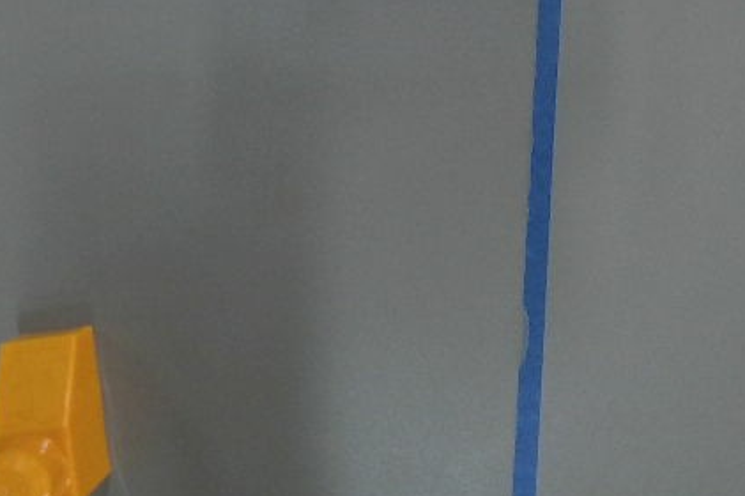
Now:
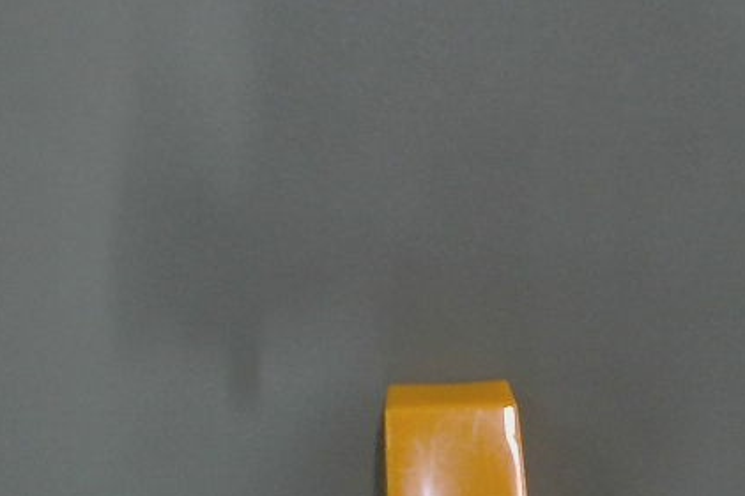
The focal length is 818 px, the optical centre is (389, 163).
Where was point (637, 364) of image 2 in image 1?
[182, 304]
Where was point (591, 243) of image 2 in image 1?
[148, 232]
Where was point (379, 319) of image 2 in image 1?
[20, 291]
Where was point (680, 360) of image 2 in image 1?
[208, 300]
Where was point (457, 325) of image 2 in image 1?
[69, 290]
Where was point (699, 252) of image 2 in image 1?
[215, 232]
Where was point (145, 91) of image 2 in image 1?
out of view
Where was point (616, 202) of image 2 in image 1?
[161, 206]
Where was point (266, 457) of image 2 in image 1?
out of view
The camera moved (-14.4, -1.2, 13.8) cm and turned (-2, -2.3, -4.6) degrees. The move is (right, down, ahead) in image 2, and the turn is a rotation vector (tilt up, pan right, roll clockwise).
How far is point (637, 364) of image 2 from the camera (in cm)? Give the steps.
In image 1: (182, 304)
Lens distortion: small
Corrected for the turn = (182, 304) rotated by (2, 2.3, 4.6) degrees = (208, 258)
Shift in x = 208 - 637 = -429 px
Pixels from centre = 208 - 389 = -181 px
Depth = (focal length * move right - pixels from centre * move ahead) / shift = (818 * (-14.4) - (-181) * 13.8) / (-429) = (-11779.2 - (-2497.8)) / (-429) = -9281.4 / (-429) = 21.6 cm
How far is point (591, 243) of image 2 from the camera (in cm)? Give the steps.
In image 1: (148, 232)
Lens distortion: small
Corrected for the turn = (148, 232) rotated by (2, 2.3, 4.6) degrees = (180, 185)
Shift in x = 180 - 591 = -411 px
Pixels from centre = 180 - 389 = -209 px
Depth = (focal length * move right - pixels from centre * move ahead) / shift = (818 * (-14.4) - (-209) * 13.8) / (-411) = (-11779.2 - (-2884.2)) / (-411) = -8895 / (-411) = 21.6 cm
